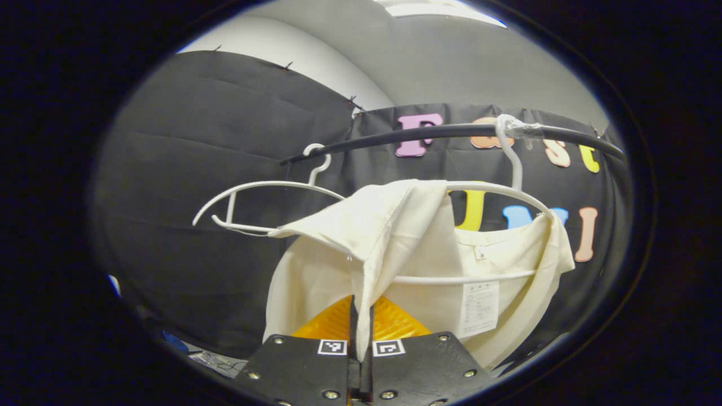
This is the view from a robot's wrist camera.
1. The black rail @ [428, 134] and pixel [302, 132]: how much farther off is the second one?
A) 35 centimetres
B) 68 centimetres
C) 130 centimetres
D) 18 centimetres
B) 68 centimetres
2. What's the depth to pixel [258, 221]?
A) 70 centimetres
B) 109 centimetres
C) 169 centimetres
A) 70 centimetres
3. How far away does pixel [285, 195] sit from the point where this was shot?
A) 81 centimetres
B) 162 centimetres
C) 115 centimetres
A) 81 centimetres
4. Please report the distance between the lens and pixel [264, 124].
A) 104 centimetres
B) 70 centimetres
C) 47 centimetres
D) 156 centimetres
B) 70 centimetres
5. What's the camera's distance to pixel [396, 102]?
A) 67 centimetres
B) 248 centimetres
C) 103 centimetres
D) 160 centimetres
B) 248 centimetres
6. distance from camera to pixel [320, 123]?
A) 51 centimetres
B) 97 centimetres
B) 97 centimetres
